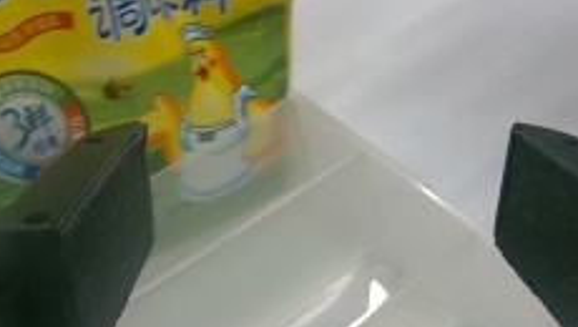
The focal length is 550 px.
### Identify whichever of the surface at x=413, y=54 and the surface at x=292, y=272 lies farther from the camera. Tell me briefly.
That would be the surface at x=413, y=54.

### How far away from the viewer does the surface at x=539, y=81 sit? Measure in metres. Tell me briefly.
The depth is 0.316 metres.

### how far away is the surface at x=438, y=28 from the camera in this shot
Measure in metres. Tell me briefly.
Its depth is about 0.364 metres.

